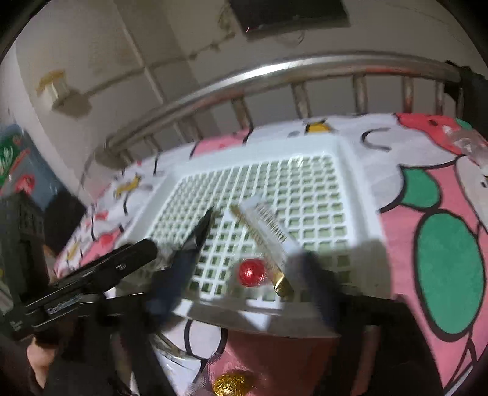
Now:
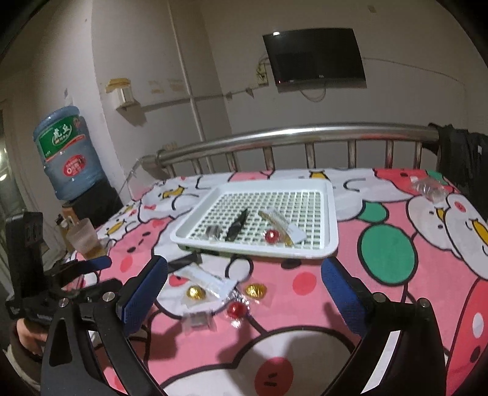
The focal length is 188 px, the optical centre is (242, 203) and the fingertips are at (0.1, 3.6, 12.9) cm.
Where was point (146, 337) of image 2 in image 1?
out of view
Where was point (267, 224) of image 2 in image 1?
[244, 235]
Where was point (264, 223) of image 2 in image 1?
[241, 231]
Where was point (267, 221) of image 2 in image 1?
[244, 228]
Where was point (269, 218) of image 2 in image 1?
[247, 223]
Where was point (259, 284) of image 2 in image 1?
[236, 375]
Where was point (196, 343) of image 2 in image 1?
out of view
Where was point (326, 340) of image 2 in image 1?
out of view
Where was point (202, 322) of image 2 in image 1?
out of view
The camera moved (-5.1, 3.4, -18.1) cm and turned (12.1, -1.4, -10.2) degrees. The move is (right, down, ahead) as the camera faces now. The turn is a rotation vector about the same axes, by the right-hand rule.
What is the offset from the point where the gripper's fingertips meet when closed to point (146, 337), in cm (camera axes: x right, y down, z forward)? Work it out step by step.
In image 1: out of view, so can't triangulate
Depth ≈ 20.0 cm
Right of the camera ≈ -14.3 cm
Down from the camera ≈ 20.1 cm
Offset = (right, down, depth) − fingertips = (-14.3, 20.1, 20.0) − (0.1, 3.6, 12.9) = (-14.4, 16.5, 7.1) cm
Between the fingers? no
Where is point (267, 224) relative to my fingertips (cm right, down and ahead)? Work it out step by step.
In image 1: (244, 235)
Lens distortion: small
Without the rotation = (244, 235) rotated by (-12.1, 1.4, 10.2) degrees = (239, 278)
Parallax in y = 278 − 224 = 54 px
Pixels from centre = 278 − 203 = 75 px
Depth = (focal length × move down − pixels from centre × move ahead) / parallax = (188 × 3.4 − 75 × (-18.1)) / 54 = (639.2 − (-1357.5)) / 54 = 1996.7 / 54 = 37.0 cm
Right of the camera = (x − centre x) × depth / focal length = (267 − 242) × 37.0 / 188 = 4.9 cm
Down from the camera = (y − centre y) × depth / focal length = (224 − 203) × 37.0 / 188 = 4.1 cm
Offset = (right, down, depth) − fingertips = (4.9, 4.1, 37.0) − (0.1, 3.6, 12.9) = (4.8, 0.5, 24.1) cm
Between the fingers? no
